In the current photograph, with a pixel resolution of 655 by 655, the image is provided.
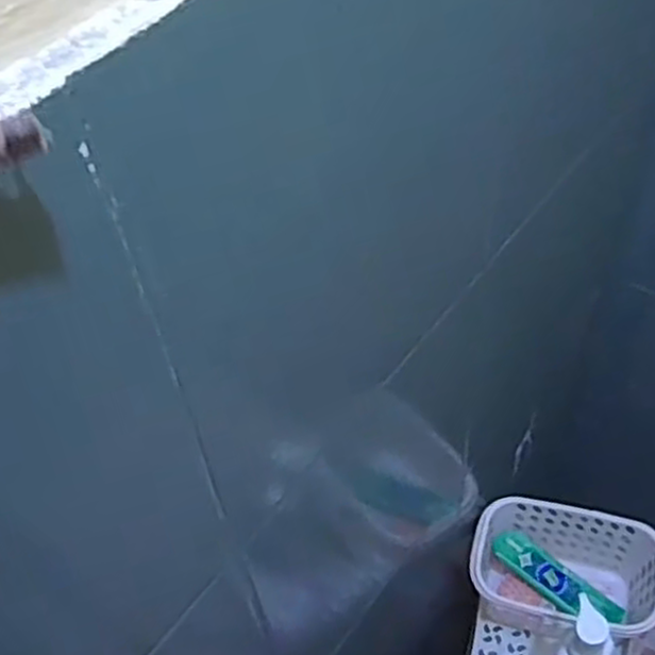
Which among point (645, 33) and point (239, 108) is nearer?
point (645, 33)

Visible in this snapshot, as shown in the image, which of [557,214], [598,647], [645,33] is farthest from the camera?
[557,214]

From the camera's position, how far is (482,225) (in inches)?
41.71

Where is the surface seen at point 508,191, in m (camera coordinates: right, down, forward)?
(0.233, -0.165, 1.040)

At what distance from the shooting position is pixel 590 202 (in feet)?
3.263

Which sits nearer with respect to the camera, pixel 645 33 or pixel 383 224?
pixel 645 33

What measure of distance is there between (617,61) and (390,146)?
0.959ft

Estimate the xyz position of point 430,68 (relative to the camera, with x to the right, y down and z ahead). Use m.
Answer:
(0.130, -0.307, 1.034)

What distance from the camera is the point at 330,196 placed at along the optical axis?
1.086 m

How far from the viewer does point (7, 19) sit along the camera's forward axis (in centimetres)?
25.1

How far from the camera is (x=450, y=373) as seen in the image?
3.602ft

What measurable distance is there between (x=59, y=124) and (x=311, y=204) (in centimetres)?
84.1

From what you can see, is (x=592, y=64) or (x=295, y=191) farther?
(x=295, y=191)

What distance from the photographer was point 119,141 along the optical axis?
3.389 feet

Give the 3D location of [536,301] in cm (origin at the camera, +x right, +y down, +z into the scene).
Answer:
(28.3, -3.0, 107.4)

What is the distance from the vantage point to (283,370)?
1108 millimetres

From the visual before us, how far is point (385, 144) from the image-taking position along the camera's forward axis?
107.3cm

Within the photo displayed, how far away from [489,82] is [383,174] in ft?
0.553

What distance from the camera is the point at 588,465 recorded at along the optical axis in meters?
1.532

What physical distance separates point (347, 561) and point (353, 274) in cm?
39.6

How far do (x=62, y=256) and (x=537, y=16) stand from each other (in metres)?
0.799

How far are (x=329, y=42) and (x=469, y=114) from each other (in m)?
0.192

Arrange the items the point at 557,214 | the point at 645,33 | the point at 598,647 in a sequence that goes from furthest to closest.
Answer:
the point at 557,214, the point at 645,33, the point at 598,647
